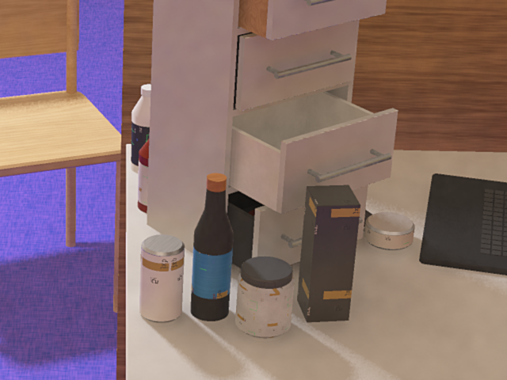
Depth estimate for the can at pixel <389, 230>, please. In m, please. Just the number.

2.40

Depth estimate for the spot at <267, 222>, please. In m, please. Just the number.

2.24

Depth estimate for the bottle at pixel <212, 255>, please. In m, please. Just the number.

2.11

Depth estimate for the box at pixel <328, 252>, please. In m, please. Just the number.

2.13

